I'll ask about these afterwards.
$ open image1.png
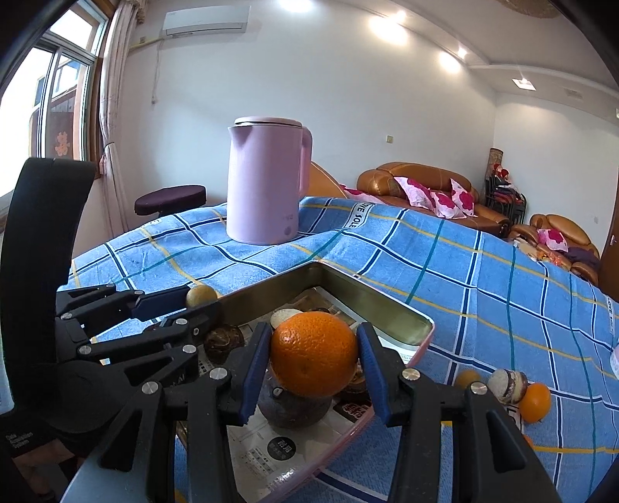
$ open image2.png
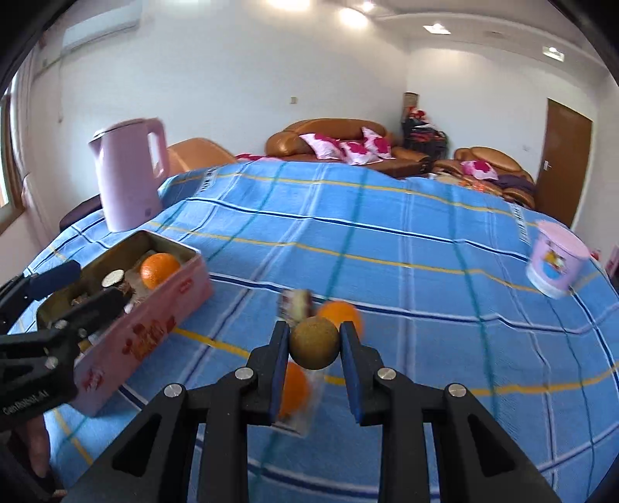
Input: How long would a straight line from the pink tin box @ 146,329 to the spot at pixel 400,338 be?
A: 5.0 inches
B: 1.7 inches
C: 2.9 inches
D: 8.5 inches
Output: D
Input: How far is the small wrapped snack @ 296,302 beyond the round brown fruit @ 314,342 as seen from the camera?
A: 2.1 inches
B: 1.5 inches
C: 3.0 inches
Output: C
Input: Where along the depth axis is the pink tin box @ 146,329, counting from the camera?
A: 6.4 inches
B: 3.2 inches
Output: A
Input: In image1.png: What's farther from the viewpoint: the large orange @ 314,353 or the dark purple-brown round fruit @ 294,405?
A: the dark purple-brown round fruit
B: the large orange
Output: A
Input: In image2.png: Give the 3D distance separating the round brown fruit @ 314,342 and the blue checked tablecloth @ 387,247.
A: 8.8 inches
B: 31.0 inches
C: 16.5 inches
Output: A
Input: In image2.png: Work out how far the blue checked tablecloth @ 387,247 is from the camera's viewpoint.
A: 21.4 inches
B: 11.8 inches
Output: B
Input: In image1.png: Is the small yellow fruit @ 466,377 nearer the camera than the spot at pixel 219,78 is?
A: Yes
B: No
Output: A
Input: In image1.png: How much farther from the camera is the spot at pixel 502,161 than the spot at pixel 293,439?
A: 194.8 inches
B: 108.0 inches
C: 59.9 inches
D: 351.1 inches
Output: B
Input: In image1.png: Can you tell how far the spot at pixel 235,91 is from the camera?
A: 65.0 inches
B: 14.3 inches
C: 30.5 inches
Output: A
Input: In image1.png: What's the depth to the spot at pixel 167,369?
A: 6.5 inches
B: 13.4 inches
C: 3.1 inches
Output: C
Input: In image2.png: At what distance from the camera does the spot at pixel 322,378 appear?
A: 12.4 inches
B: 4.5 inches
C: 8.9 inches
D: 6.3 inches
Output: D
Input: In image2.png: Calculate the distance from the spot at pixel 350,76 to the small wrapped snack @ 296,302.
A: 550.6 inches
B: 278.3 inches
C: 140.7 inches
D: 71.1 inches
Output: C
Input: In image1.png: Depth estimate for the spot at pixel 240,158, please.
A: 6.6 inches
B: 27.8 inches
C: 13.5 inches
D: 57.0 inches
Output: C
